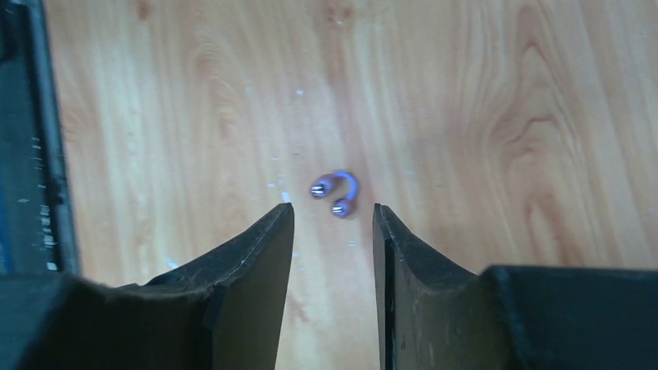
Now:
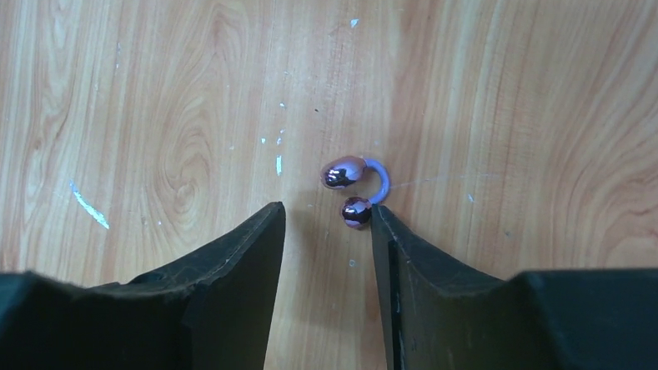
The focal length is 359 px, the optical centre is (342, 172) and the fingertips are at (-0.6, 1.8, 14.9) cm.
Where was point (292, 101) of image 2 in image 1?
[279, 154]
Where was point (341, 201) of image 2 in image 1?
[328, 205]
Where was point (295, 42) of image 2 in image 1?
[270, 117]
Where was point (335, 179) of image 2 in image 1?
[319, 192]
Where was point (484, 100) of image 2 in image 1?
[392, 109]
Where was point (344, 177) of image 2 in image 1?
[324, 189]
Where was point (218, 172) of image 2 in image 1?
[251, 216]
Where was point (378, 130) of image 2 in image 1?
[336, 152]
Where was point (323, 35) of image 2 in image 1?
[285, 107]
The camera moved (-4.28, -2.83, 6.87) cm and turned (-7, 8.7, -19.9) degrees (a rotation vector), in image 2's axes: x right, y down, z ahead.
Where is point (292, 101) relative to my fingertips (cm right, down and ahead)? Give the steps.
Match in image 1: (279, 154)
Lens distortion: small
Without the rotation = (279, 154) rotated by (7, -8.7, 19.9) degrees = (239, 77)
Parallax in x = 239 - 292 = -53 px
Pixels from centre = 239 - 342 = -103 px
Depth = (focal length × move right - pixels from centre × move ahead) / parallax = (359 × (-4.28) - (-103) × 6.87) / (-53) = (-1536.52 - (-707.61)) / (-53) = -828.91 / (-53) = 15.6 cm
Right of the camera = (x - centre x) × depth / focal length = (292 - 342) × 15.6 / 359 = -2.2 cm
Down from the camera = (y - centre y) × depth / focal length = (101 - 172) × 15.6 / 359 = -3.1 cm
Offset = (right, down, depth) - fingertips = (-2.2, -3.1, 15.6) - (-0.6, 1.8, 14.9) = (-1.6, -4.9, 0.7) cm
Would closing now pinch that exact spot? no
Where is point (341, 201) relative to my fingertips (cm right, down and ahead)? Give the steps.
Match in image 1: (328, 205)
Lens distortion: small
Without the rotation = (328, 205) rotated by (7, -8.7, 19.9) degrees = (271, 146)
Parallax in x = 271 - 341 = -70 px
Pixels from centre = 271 - 342 = -71 px
Depth = (focal length × move right - pixels from centre × move ahead) / parallax = (359 × (-4.28) - (-71) × 6.87) / (-70) = (-1536.52 - (-487.77)) / (-70) = -1048.75 / (-70) = 15.0 cm
Right of the camera = (x - centre x) × depth / focal length = (341 - 342) × 15.0 / 359 = 0.0 cm
Down from the camera = (y - centre y) × depth / focal length = (201 - 172) × 15.0 / 359 = 1.2 cm
Offset = (right, down, depth) - fingertips = (0.0, 1.2, 15.0) - (-0.6, 1.8, 14.9) = (0.6, -0.6, 0.1) cm
Would closing now pinch that exact spot? yes
